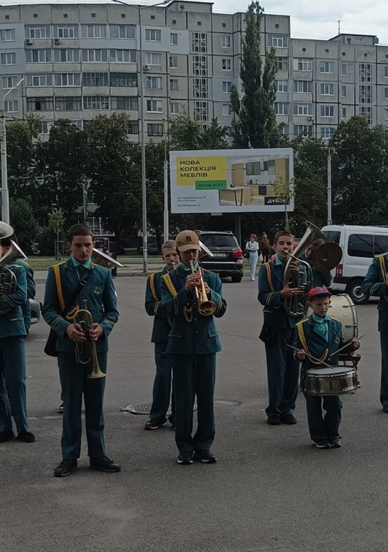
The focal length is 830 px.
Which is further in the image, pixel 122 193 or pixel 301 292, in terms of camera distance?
pixel 122 193

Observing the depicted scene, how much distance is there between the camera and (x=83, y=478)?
270 inches

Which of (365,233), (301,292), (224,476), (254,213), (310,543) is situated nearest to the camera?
(310,543)

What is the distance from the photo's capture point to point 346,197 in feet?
250

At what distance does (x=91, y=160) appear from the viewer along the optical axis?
77344mm

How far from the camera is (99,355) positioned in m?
7.02

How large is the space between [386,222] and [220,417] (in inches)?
2639

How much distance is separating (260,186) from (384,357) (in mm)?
43638

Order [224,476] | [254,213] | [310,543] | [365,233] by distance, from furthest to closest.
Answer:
[254,213]
[365,233]
[224,476]
[310,543]

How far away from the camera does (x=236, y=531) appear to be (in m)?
5.56

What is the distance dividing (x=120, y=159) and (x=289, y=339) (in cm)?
6907

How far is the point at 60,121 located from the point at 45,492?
245 ft

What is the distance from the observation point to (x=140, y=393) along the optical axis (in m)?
10.4

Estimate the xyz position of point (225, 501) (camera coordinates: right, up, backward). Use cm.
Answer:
(24, -165, -618)

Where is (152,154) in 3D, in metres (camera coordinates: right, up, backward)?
(-3.69, 10.70, -72.61)

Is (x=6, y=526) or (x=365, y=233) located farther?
(x=365, y=233)

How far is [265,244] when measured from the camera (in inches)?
1313

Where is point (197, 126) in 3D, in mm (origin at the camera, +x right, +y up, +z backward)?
(312, 12854, -70909)

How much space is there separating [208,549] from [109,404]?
15.2ft

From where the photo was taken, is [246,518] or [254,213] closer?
[246,518]

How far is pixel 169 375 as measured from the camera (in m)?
8.46

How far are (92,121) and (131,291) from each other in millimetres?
54001

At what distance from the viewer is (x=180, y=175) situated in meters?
50.8
